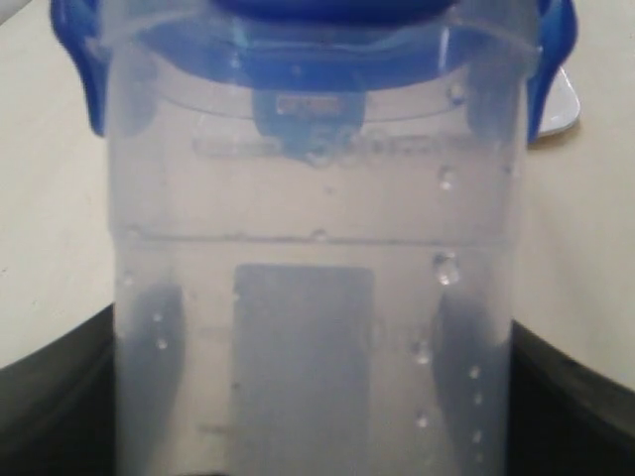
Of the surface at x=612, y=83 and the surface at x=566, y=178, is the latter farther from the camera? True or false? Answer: false
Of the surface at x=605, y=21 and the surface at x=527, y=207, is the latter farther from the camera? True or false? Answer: false
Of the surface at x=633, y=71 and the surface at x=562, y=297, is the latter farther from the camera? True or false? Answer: false
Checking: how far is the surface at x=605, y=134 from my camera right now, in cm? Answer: That's 28 cm.
